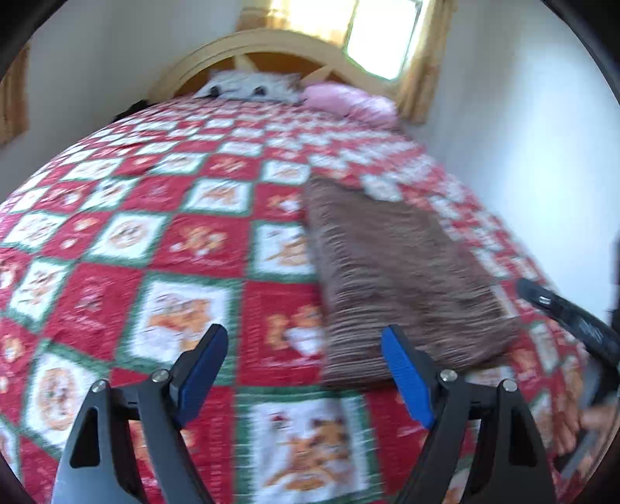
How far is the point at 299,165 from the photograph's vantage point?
42.7 centimetres

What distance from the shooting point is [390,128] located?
1.158 metres

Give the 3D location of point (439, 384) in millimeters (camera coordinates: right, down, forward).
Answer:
(47, 41, 64)

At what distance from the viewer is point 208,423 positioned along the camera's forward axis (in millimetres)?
114

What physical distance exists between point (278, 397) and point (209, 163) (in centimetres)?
36.4

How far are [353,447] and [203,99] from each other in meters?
1.476

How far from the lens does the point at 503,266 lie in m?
0.357

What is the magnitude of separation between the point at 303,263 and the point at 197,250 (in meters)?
0.108

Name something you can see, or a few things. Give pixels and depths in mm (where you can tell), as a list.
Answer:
- white wall (522, 116)
- brown knitted garment (395, 279)
- pink pillow (348, 101): 1090 mm
- grey patterned pillow (252, 85): 1051 mm
- curved wooden headboard (267, 50)

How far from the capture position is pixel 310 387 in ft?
0.488

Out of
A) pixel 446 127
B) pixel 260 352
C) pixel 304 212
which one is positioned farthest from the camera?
pixel 446 127

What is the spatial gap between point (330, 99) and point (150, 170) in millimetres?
1159

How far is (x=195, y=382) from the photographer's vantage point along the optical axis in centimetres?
6.9

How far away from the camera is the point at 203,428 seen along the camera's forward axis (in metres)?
0.110

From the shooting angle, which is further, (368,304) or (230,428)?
(368,304)

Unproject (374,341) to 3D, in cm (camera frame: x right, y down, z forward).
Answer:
(4.9, 5.2, 15.0)

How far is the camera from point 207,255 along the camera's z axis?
0.218 meters

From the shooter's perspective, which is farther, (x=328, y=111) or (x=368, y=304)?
(x=328, y=111)
